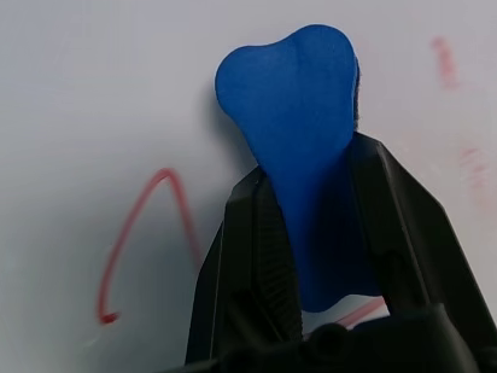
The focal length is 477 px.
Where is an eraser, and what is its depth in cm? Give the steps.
Position in the image: (292, 141)
Edges: (275, 42), (357, 293)
Size in the image = √((357 − 275)² + (293 − 42)²) = 264 px
Real size ≈ 7.3 cm
Distance from the camera = focal length × real size ÷ size in the image = 477 × 7.3 ÷ 264 = 13.2 cm
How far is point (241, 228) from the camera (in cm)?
10.2
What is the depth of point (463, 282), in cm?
7.9
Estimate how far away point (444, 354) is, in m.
0.06
